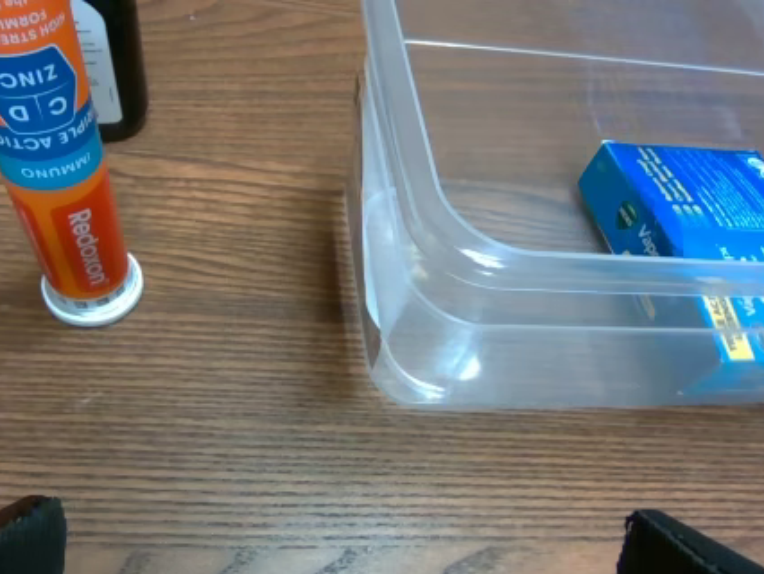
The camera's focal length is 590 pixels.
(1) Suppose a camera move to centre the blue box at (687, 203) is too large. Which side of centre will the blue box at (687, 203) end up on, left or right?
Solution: Left.
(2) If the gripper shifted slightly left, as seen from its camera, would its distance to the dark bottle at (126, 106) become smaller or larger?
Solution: Smaller.
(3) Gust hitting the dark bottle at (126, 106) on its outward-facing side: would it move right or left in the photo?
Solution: Right.
